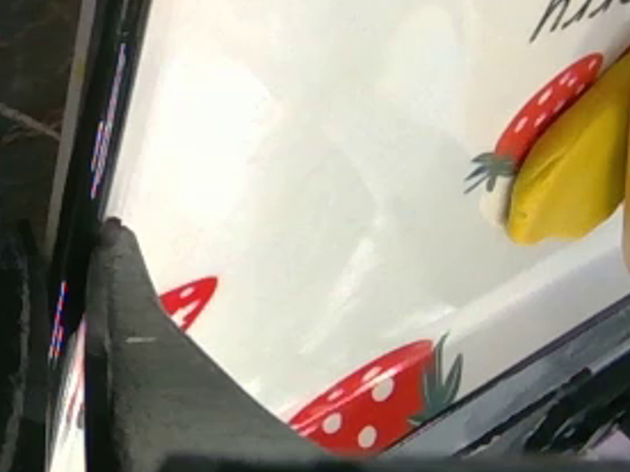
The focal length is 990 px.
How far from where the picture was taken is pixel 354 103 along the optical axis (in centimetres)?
18.6

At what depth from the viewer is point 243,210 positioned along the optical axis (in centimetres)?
18.4

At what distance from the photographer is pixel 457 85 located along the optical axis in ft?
0.694

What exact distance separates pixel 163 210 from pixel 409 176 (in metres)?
0.076

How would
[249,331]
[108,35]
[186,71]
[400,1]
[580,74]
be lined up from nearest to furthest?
[108,35] < [186,71] < [400,1] < [249,331] < [580,74]

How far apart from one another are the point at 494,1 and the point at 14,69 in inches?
4.15

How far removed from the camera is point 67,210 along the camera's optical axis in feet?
0.427

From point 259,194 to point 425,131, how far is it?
0.048 meters

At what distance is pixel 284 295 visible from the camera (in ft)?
0.738

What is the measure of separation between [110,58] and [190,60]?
2.6cm

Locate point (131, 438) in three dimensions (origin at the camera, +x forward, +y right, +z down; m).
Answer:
(0.074, -0.014, 0.015)

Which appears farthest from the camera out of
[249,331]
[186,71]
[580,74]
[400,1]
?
[580,74]

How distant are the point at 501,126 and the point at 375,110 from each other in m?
0.057

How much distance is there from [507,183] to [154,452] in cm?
21.2

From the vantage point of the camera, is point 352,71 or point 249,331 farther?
point 249,331

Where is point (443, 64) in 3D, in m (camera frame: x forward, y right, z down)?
(0.201, 0.024, -0.034)

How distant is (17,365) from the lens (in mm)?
90

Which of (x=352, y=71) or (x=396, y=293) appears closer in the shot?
(x=352, y=71)

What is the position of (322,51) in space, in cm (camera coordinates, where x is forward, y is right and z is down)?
(16.6, 0.1, -3.1)

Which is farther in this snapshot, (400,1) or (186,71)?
(400,1)

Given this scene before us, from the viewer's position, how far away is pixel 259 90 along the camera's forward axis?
15.9 centimetres

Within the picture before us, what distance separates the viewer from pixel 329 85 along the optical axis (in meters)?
0.175

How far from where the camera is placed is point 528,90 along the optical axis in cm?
23.8
